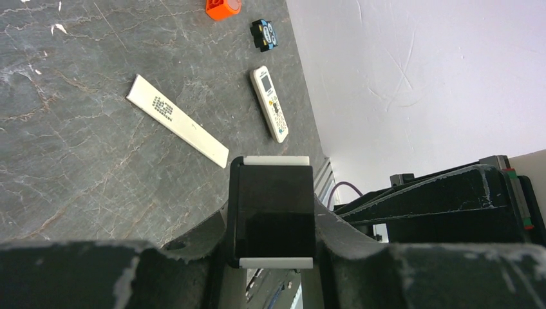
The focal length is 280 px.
Estimate the camera's range to pixel (300,47).
Answer:
747 mm
Estimate the camera's range to pixel (304,179).
Answer:
80 mm
Estimate the camera's range to pixel (387,167).
Answer:
786 mm
